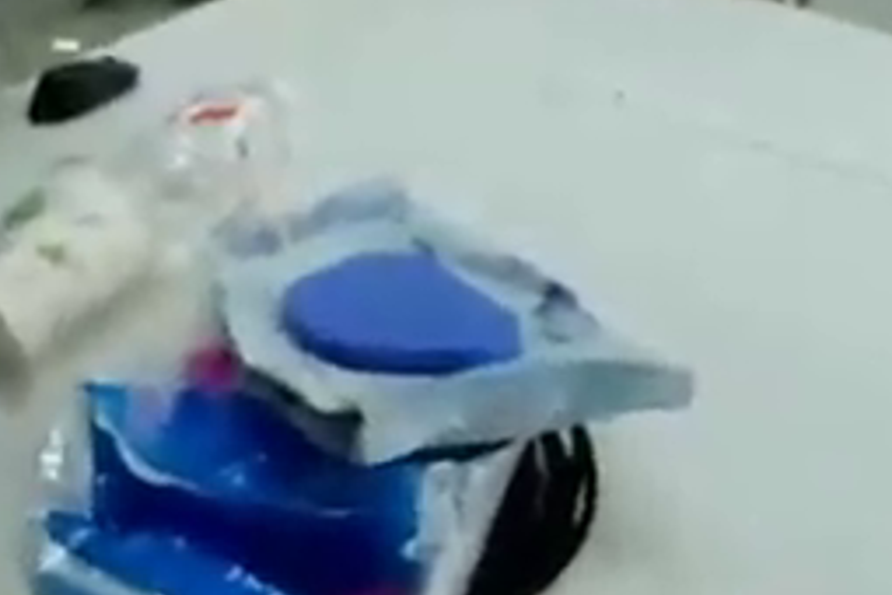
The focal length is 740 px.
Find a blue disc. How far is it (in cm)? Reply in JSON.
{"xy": [386, 313], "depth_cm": 26.0}
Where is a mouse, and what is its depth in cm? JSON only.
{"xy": [82, 85], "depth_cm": 53.1}
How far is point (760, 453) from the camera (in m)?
0.246
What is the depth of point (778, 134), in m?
0.477
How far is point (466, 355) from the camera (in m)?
0.229
